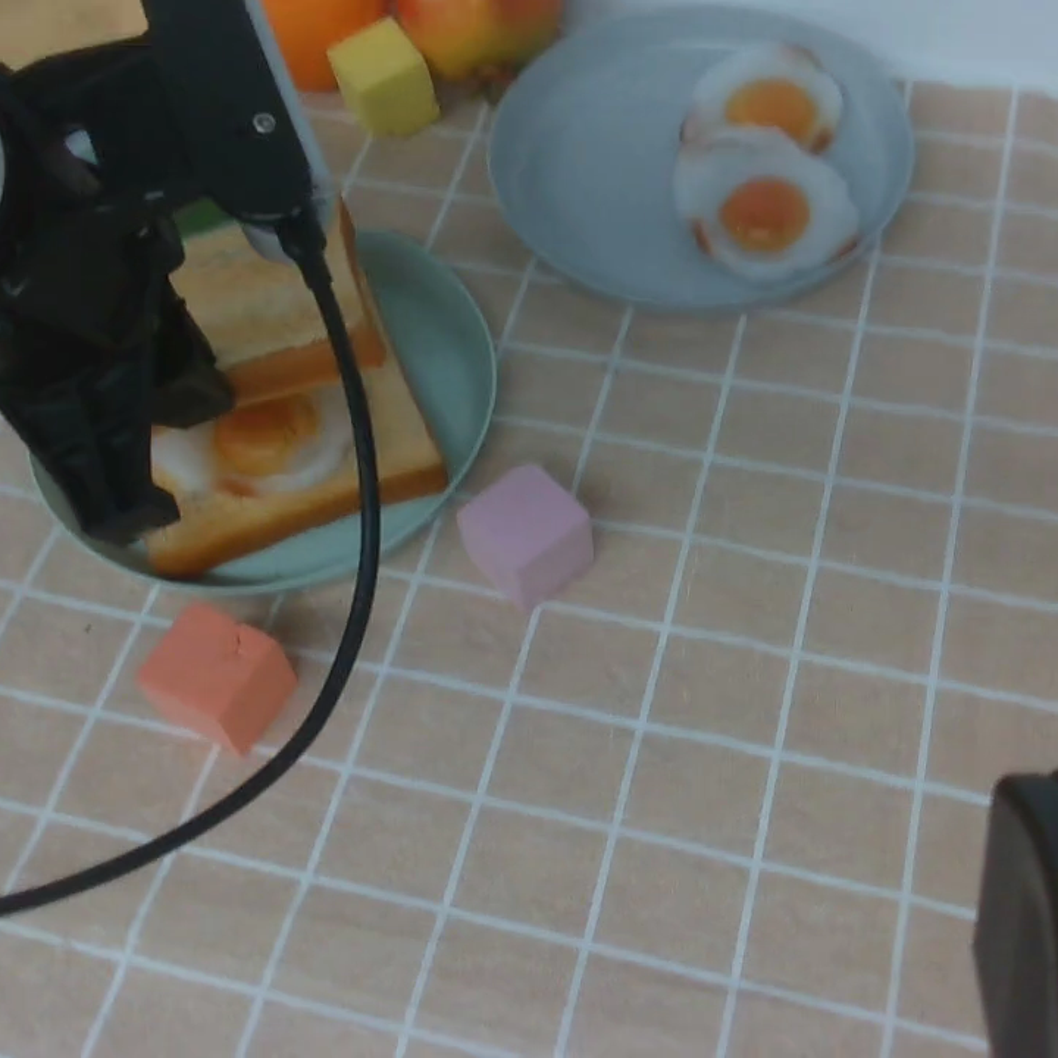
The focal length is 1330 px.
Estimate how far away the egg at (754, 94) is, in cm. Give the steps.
Real size ≈ 6.8 cm
Edge pixels: (696, 88), (843, 103)
Size in the image = √((843 − 696)² + (103 − 88)²) = 148 px
Distance = focal length × real size / size in the image = 1330 × 6.8 / 148 = 61.1 cm
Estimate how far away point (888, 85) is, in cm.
60.8
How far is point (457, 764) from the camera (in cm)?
46.6
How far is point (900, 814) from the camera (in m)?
0.45
